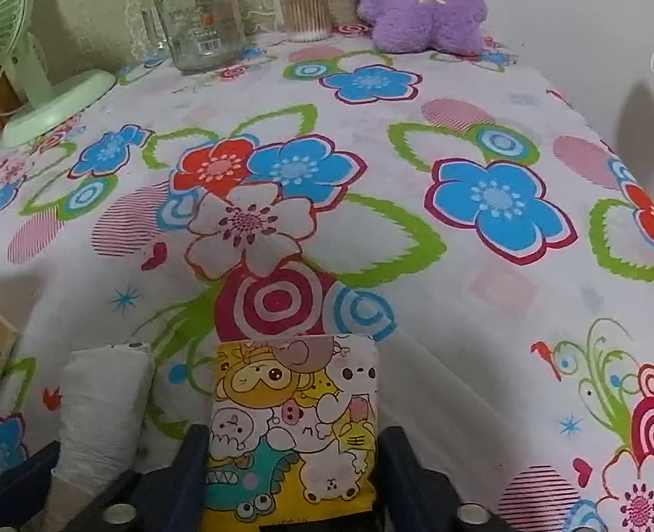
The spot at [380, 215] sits 19.4cm from the camera.
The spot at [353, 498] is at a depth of 8.9cm.
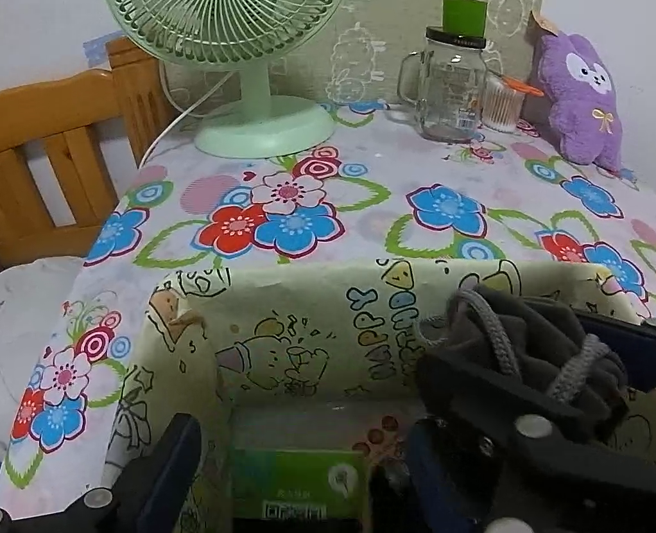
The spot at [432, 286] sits 14.6cm from the camera.
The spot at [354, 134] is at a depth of 46.7cm.
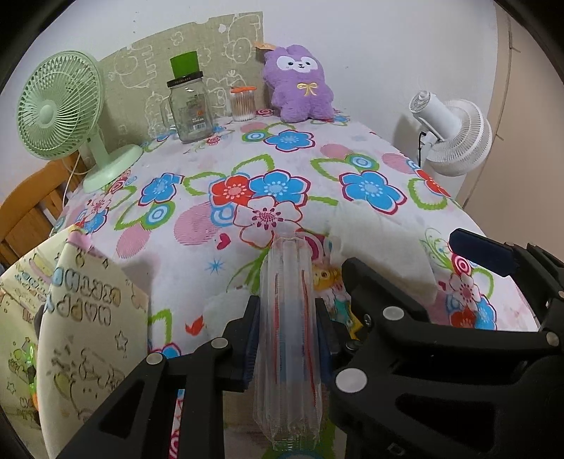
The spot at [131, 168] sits 33.8cm from the camera.
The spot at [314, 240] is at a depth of 19.2cm.
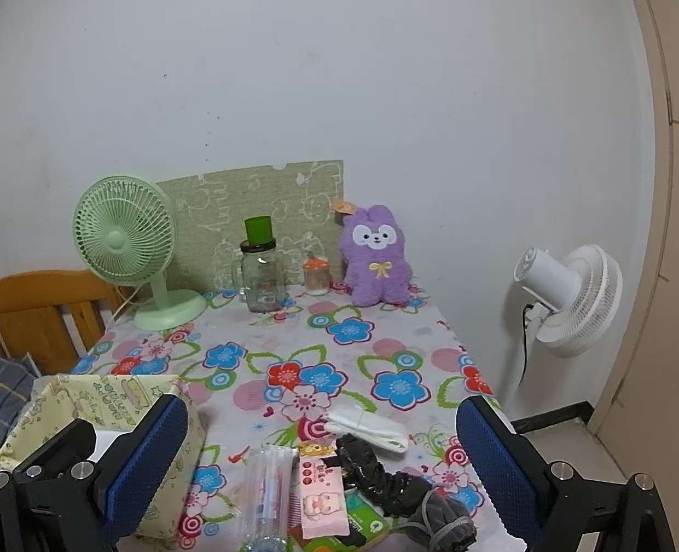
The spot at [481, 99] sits 67.0cm from the camera.
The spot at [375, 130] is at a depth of 69.0cm.
